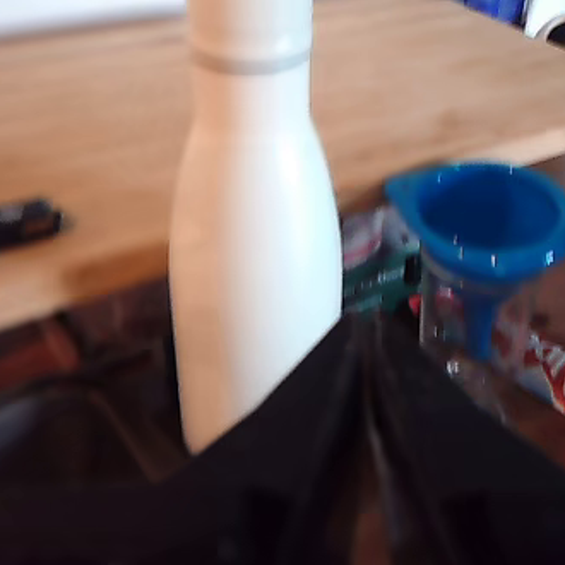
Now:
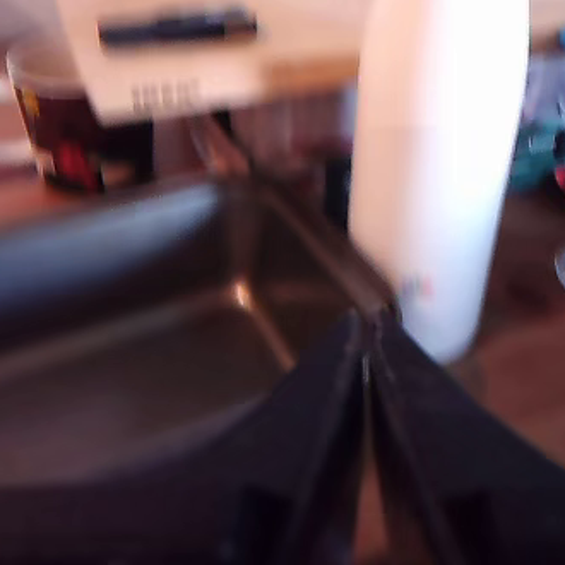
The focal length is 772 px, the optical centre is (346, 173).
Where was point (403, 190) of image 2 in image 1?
[226, 398]
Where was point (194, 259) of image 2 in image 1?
[19, 469]
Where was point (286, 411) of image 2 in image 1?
on the gripper
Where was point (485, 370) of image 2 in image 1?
hidden
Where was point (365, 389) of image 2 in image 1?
on the gripper
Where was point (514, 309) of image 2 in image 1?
hidden
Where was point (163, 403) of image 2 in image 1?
out of view
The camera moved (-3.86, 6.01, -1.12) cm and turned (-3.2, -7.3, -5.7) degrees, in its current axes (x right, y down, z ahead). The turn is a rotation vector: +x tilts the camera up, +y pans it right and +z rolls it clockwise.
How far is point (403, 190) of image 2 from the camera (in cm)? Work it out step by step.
In image 1: (226, 398)
Lens distortion: small
Corrected for the turn = (226, 398) rotated by (3.2, 7.3, 5.7) degrees = (307, 342)
Parallax in y = 342 - 190 = 152 px
Pixels from centre = 342 - 173 = 169 px
Depth = (focal length * move down - pixels from centre * move ahead) / parallax = (772 * 6.01 - 169 * (-1.12)) / 152 = (4639.72 - (-189.28)) / 152 = 4829 / 152 = 31.8 cm
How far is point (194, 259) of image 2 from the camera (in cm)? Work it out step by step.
In image 1: (19, 469)
Lens distortion: small
Corrected for the turn = (19, 469) rotated by (3.2, 7.3, 5.7) degrees = (111, 382)
Parallax in y = 382 - 259 = 123 px
Pixels from centre = 382 - 173 = 209 px
Depth = (focal length * move down - pixels from centre * move ahead) / parallax = (772 * 6.01 - 209 * (-1.12)) / 123 = (4639.72 - (-234.08)) / 123 = 4873.8 / 123 = 39.6 cm
